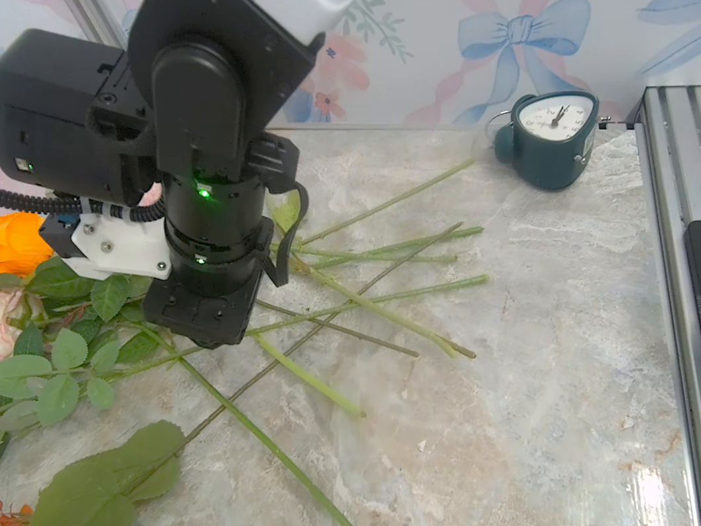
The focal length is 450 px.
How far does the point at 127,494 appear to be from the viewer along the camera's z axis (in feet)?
1.10

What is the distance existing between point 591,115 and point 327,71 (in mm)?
338

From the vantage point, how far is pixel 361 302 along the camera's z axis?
16.36 inches

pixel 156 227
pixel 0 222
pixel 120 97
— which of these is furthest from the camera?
pixel 0 222

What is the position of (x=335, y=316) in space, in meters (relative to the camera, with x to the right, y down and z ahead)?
(-0.014, 0.049, 0.423)

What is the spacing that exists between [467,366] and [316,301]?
15.6 cm

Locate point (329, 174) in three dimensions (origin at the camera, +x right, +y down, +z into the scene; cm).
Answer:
(-2.4, -9.8, 54.7)

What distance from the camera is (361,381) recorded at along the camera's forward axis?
378 millimetres

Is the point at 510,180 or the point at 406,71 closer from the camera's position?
the point at 510,180

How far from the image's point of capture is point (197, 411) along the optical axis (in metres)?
0.39

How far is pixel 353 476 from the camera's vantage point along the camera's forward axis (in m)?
0.33

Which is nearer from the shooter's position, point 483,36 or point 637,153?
point 637,153

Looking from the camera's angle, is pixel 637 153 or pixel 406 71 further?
pixel 406 71

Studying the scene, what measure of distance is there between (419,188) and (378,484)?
11.76 inches

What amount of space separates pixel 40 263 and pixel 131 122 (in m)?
0.32

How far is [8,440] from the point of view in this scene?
416mm

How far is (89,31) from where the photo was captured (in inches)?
25.36

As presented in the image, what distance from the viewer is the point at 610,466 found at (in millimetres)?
302

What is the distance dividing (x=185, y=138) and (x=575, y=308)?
33.6cm

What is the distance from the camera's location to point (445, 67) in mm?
576

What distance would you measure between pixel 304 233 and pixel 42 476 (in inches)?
12.55

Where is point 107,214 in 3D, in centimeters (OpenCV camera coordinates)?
(-13.8, -2.5, 26.0)

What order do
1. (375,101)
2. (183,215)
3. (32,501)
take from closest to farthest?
(183,215)
(32,501)
(375,101)
